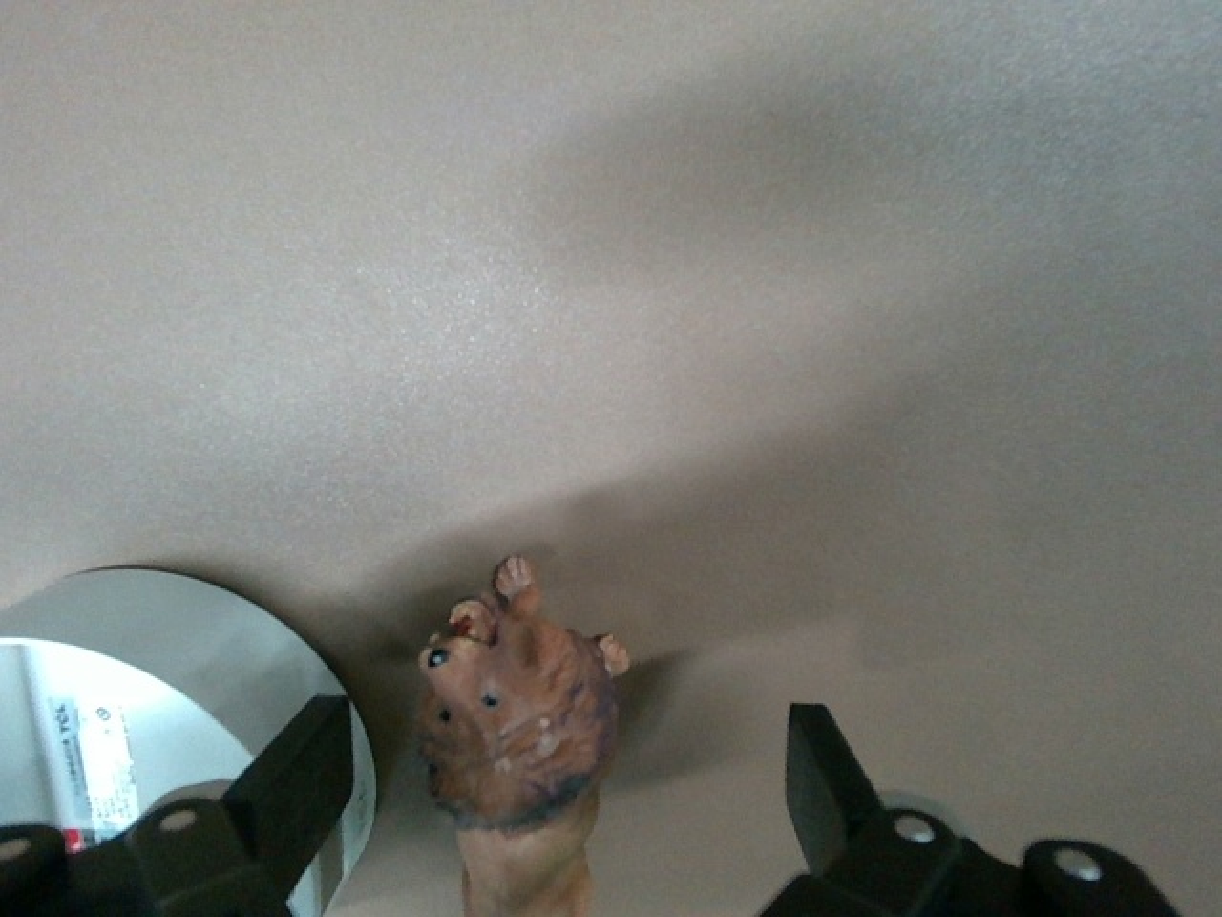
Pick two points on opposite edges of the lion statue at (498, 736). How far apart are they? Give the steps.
True span ≈ 3.3 cm
Endpoints: (415, 732), (615, 742)
Span in pixels = √((615 - 415)² + (742 - 732)²) = 200 px
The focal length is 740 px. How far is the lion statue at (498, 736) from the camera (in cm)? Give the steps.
Distance from the camera = focal length · true span / span in pixels = 740 · 3.3 / 200 = 12.2 cm
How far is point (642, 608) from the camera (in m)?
0.183
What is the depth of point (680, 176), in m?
0.155
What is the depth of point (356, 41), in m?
0.153
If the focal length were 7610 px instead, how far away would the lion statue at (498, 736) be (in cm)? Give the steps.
Distance from the camera = focal length · true span / span in pixels = 7610 · 3.3 / 200 = 125.6 cm
